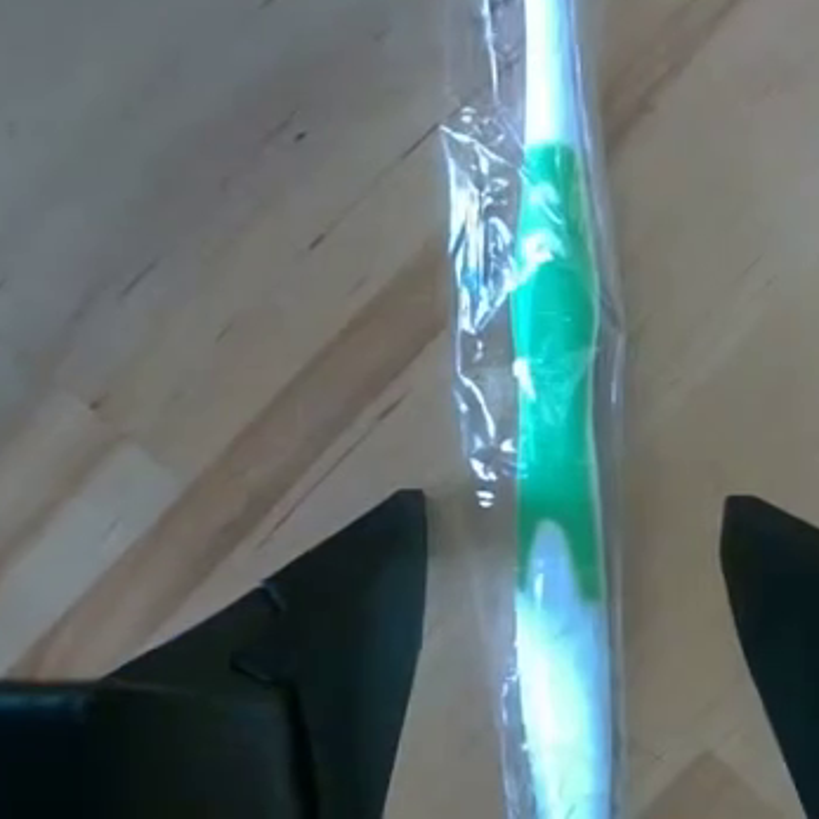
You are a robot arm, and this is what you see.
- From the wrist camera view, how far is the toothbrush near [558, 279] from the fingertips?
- approximately 3.6 cm
